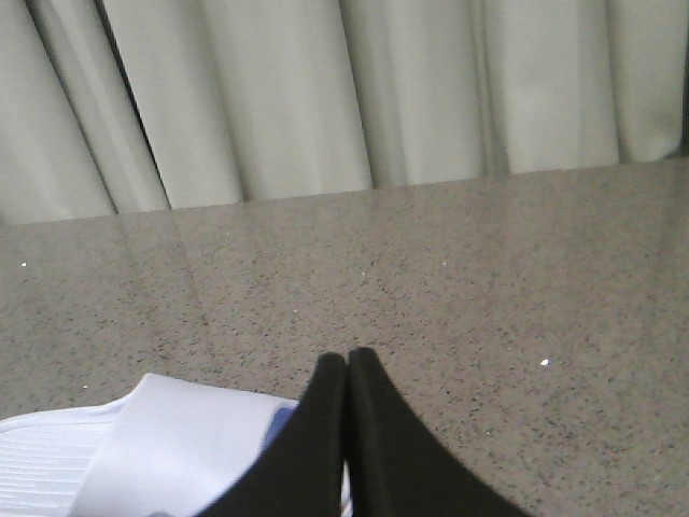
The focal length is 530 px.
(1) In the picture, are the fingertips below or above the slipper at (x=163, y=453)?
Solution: above
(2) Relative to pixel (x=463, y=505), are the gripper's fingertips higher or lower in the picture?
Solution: higher
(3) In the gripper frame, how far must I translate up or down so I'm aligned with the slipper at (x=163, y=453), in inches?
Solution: 4 in down
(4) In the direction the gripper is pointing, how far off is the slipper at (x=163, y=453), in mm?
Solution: about 106 mm
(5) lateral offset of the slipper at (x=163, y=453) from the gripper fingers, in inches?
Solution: 3 in to the left
